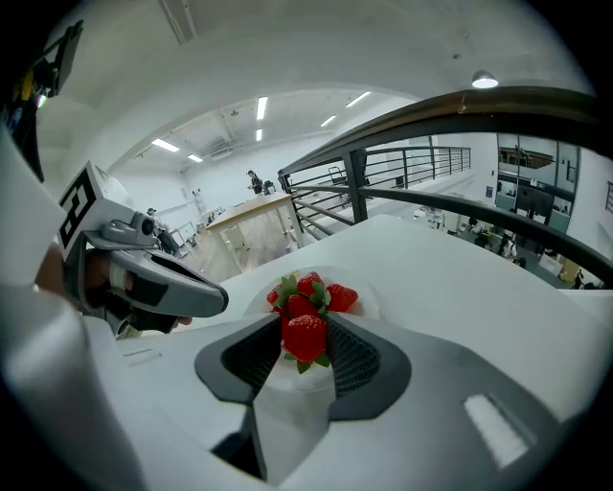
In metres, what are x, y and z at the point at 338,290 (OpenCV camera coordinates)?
(0.032, 0.044, 0.133)

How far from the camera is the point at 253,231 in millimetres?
3239

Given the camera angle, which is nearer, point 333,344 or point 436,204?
point 333,344

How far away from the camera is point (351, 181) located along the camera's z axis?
1.899 ft

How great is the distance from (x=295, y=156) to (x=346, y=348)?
6.625m

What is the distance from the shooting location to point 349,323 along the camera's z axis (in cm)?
8.4

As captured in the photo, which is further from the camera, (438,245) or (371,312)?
(438,245)

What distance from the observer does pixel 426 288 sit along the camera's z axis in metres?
0.132

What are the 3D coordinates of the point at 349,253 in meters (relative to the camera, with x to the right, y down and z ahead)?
(0.073, 0.016, 0.233)

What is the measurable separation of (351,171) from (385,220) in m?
0.353

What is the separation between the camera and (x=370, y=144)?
0.382m

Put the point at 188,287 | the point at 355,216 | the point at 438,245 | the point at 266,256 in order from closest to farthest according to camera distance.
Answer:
the point at 188,287 < the point at 438,245 < the point at 355,216 < the point at 266,256

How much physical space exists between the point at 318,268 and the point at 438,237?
20.8 cm

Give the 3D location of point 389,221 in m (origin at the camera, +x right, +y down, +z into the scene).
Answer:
(0.185, -0.050, 0.288)

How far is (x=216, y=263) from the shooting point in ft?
8.077

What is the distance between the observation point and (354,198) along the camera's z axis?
610 mm

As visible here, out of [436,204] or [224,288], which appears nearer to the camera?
[224,288]

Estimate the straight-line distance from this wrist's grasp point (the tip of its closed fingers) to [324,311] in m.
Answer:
0.030

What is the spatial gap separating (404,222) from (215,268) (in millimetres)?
2774

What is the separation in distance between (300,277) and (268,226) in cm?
317.3

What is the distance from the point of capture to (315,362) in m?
0.106

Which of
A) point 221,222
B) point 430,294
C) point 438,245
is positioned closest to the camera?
point 430,294

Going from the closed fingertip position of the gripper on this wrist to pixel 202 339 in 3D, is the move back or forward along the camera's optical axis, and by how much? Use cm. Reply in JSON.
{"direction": "back", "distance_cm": 5.2}

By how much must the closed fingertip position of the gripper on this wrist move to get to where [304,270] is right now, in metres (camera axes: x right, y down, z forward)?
(0.006, -0.014, 0.102)

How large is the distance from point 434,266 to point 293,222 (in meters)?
1.266

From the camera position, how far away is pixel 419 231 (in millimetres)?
221

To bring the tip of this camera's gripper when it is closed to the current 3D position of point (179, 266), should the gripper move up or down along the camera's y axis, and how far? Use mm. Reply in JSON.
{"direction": "up", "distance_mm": 30}
